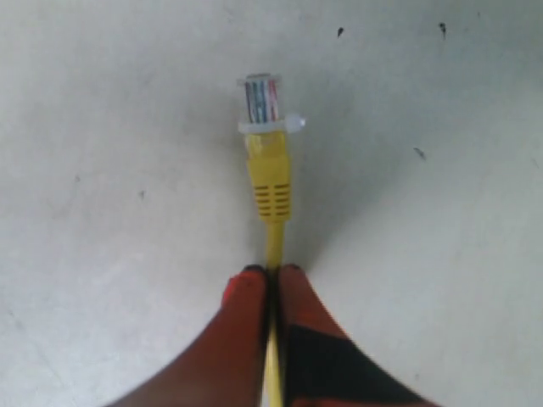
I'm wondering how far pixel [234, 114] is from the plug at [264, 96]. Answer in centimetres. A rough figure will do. Somewhere around 2 centimetres.
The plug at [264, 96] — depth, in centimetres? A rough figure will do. Roughly 11 centimetres from the viewpoint.
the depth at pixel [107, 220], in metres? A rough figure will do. Looks like 0.13 metres.
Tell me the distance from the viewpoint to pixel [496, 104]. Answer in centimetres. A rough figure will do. Roughly 14 centimetres from the viewpoint.
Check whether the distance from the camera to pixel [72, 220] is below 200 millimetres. Yes
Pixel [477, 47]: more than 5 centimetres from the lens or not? Yes
